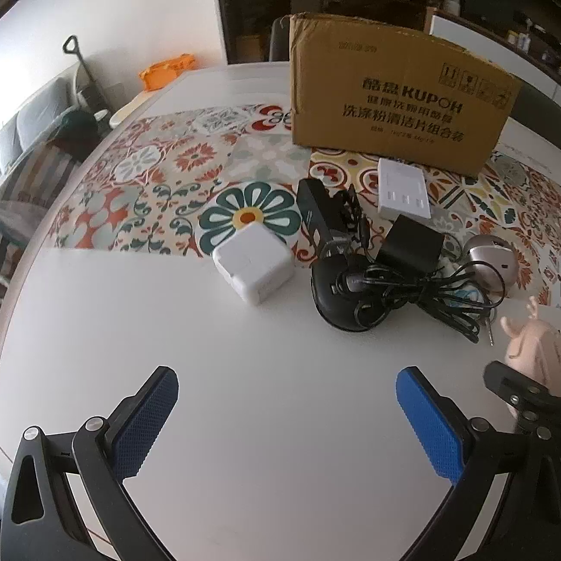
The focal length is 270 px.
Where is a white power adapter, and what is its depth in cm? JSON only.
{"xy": [252, 260], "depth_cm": 16.9}
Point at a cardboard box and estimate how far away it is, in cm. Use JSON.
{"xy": [375, 88], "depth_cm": 18.2}
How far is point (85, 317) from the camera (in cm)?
18.7
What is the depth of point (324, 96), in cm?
20.2
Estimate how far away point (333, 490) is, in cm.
13.1
